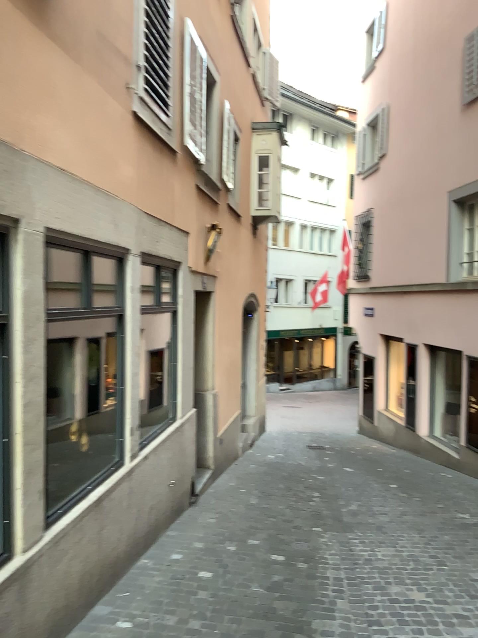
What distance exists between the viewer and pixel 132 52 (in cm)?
403

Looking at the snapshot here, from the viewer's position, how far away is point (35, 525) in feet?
9.14

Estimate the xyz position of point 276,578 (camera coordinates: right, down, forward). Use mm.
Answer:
(275, 1976, 4047)

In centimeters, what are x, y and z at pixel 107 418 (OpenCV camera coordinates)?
(-96, 74, 387)

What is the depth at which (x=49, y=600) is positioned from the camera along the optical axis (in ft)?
9.54

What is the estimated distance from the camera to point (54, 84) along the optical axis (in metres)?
2.91

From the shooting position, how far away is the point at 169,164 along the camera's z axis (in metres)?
4.91

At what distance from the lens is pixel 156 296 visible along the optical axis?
188 inches

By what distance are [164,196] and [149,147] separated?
1.57ft

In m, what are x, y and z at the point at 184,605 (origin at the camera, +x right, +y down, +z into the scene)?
(-0.37, 1.92, 3.56)

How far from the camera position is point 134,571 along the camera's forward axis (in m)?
4.05

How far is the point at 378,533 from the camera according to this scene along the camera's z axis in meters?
4.99

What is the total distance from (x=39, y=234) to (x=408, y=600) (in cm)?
344

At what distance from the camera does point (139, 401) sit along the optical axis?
4.44 m

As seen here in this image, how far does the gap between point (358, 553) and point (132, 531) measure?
192cm

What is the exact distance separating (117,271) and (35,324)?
1350 millimetres

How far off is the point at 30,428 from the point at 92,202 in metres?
1.49

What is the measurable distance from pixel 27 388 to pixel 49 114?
57.3 inches
